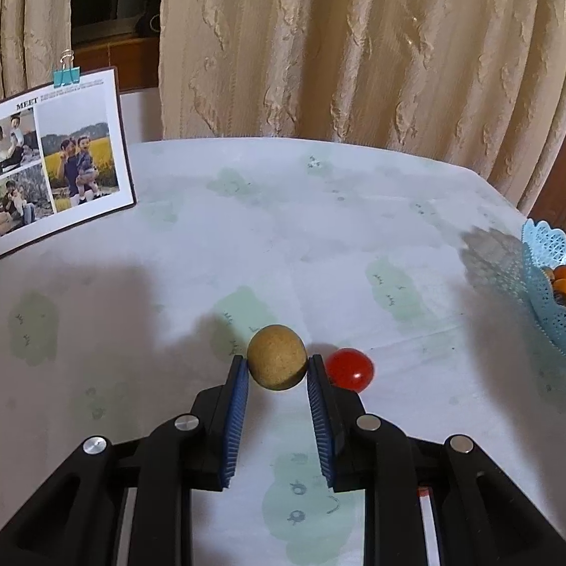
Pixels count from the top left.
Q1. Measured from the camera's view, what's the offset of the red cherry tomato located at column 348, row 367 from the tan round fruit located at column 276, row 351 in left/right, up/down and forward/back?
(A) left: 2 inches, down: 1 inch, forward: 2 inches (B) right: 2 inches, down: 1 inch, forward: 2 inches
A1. B

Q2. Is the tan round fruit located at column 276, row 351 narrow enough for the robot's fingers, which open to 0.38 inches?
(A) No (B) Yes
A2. A

